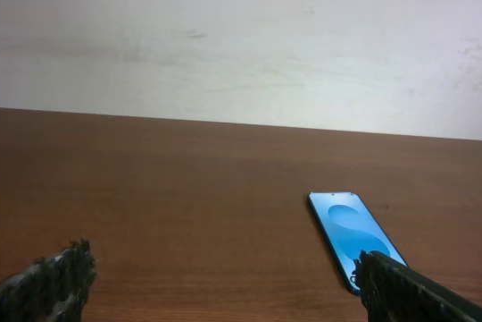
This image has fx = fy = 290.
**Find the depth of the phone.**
approx. 13.6 in

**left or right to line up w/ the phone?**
right

